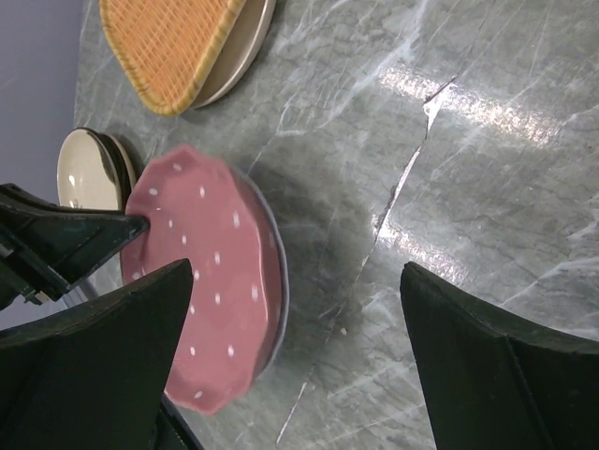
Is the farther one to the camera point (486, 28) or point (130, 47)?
point (130, 47)

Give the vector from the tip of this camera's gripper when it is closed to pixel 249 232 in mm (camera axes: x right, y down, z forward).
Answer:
(-31, -12, 82)

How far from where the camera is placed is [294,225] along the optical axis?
284mm

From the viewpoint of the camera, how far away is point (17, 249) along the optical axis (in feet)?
0.94

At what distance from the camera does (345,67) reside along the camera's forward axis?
239 millimetres

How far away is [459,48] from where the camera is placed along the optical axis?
194mm

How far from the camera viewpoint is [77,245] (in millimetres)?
310

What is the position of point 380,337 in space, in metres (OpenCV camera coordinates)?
(0.050, 0.077, 0.246)

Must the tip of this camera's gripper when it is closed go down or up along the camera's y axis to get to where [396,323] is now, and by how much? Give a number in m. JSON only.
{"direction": "down", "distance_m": 0.047}

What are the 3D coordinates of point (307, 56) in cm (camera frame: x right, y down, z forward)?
(0.1, -11.7, 25.8)

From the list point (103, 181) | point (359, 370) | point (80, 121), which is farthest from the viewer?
point (80, 121)

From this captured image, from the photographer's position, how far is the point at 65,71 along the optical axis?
0.53m

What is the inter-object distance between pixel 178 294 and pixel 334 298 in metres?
0.15

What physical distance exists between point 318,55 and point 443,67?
0.09m

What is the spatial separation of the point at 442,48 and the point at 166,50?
24.8 centimetres

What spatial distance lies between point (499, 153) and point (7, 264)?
34.8 cm

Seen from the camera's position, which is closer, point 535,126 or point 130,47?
point 535,126

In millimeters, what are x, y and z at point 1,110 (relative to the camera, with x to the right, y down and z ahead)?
(-418, -154, 498)

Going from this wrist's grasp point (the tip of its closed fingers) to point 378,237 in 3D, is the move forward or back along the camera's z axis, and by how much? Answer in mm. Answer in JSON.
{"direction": "forward", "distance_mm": 89}

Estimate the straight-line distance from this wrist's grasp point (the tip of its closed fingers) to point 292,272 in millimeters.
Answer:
143

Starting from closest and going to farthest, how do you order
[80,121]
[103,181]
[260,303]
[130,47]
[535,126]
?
1. [535,126]
2. [260,303]
3. [130,47]
4. [103,181]
5. [80,121]

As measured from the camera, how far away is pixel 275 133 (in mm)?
285

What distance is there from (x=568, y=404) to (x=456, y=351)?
37 millimetres

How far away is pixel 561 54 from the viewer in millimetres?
167

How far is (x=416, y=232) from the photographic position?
8.72 inches

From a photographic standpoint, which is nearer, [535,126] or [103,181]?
[535,126]

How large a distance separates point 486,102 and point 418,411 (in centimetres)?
19.0
